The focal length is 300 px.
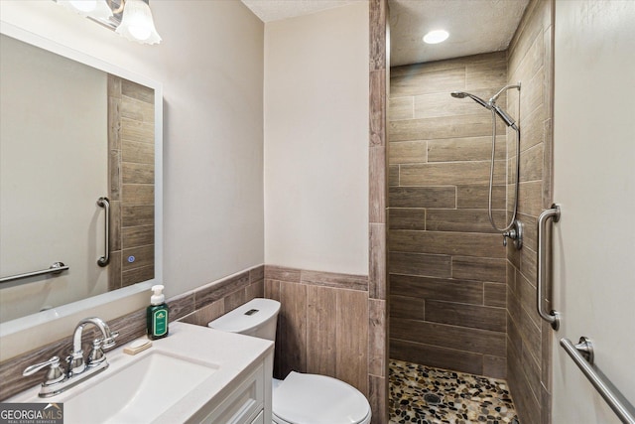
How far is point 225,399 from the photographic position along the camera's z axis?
881mm

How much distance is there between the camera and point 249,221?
6.00 ft

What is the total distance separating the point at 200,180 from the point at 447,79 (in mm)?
2038

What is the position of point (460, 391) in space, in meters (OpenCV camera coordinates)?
(1.04, 1.31, 2.19)

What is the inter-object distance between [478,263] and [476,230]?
0.25 metres

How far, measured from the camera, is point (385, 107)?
1.63 m

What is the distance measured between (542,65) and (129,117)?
1846mm

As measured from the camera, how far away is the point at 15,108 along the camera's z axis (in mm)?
838

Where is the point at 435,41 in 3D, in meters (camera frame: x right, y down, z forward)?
(0.82, -1.19, 2.10)

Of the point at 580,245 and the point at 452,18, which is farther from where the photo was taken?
the point at 452,18

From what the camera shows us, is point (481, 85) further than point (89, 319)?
Yes

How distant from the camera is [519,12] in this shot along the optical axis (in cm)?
178

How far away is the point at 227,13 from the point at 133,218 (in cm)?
122

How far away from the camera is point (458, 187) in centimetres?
236

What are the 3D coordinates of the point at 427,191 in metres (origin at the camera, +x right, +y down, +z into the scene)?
(0.89, -0.17, 2.44)

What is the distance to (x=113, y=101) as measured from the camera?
109 cm

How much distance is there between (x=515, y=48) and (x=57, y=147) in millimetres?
2547

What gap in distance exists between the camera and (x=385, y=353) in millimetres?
1663

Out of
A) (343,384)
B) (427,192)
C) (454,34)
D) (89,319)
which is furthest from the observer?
(427,192)

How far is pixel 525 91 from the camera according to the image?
177 cm

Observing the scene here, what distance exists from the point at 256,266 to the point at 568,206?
157 cm

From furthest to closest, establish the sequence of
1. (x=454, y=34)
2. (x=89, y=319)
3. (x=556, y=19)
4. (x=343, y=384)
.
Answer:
(x=454, y=34)
(x=343, y=384)
(x=556, y=19)
(x=89, y=319)

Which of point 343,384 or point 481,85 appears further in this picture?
point 481,85
